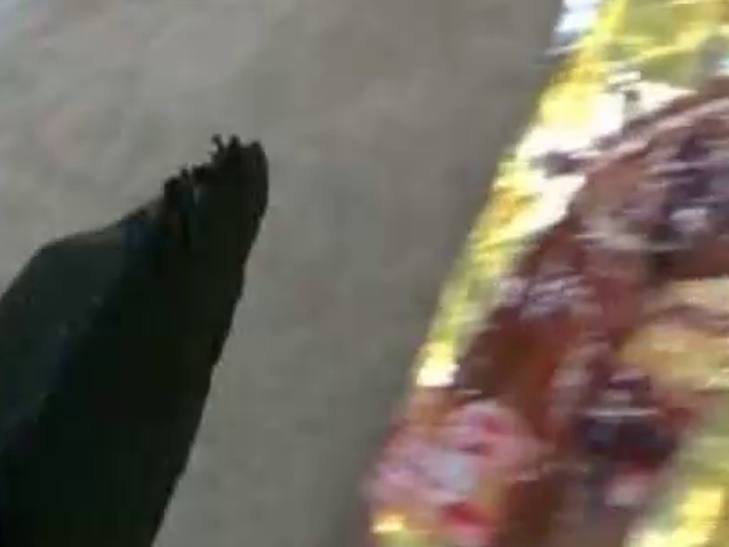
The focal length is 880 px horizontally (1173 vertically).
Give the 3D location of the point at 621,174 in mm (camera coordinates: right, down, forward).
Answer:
(54, -15, 177)

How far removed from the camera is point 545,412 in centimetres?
16.9

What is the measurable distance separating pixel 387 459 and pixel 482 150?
58 millimetres

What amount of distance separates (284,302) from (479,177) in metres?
0.048

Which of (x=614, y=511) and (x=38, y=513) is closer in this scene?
(x=38, y=513)

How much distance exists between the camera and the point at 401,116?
0.683ft

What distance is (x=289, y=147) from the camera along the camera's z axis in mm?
212

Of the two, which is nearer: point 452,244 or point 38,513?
point 38,513

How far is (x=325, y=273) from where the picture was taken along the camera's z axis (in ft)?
0.661

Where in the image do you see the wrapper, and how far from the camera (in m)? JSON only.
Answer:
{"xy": [681, 253], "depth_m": 0.169}

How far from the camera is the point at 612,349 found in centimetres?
16.8

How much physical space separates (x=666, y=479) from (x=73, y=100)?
0.155m

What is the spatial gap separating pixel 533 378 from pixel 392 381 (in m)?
0.033

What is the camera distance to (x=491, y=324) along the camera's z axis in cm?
17.8

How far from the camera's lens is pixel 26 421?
84 millimetres

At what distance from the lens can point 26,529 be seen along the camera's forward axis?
8.2 centimetres

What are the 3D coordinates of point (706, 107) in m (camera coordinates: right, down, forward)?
(0.072, -0.026, 0.175)
